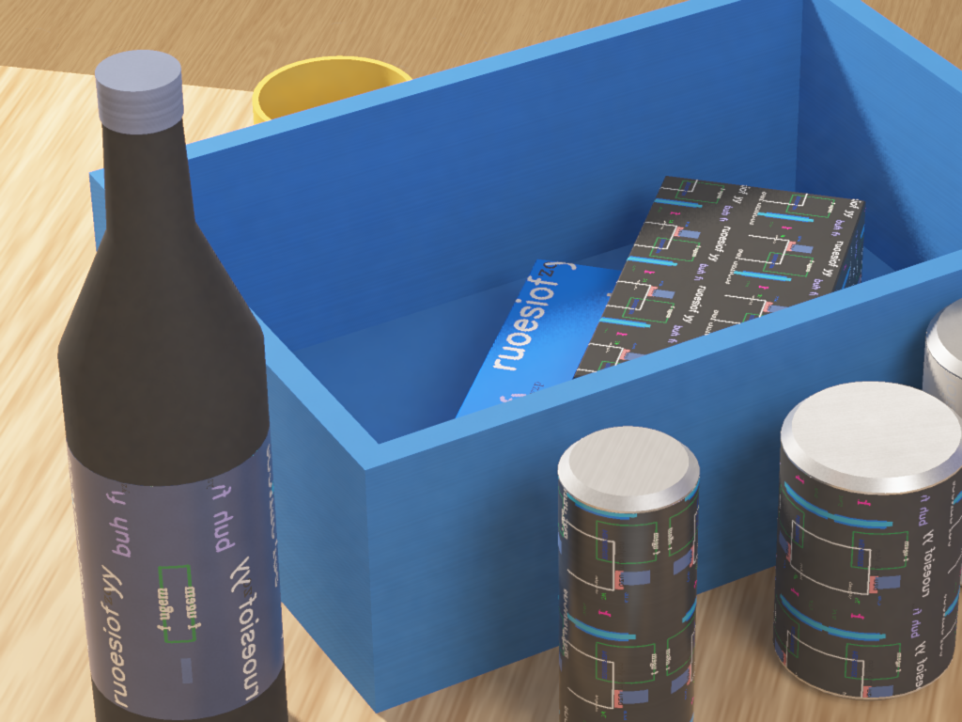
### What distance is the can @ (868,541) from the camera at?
Approx. 1.29 m

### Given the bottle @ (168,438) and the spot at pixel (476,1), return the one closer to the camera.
The bottle @ (168,438)

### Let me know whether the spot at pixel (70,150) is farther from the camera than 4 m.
No

